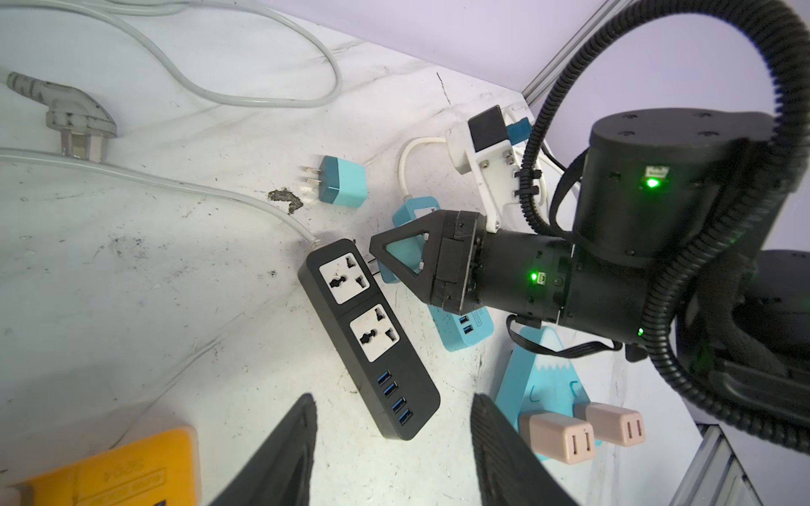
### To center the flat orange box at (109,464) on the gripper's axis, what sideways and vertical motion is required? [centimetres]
14.4 centimetres left; 6.7 centimetres down.

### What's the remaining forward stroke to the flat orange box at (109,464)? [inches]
0.9 inches.

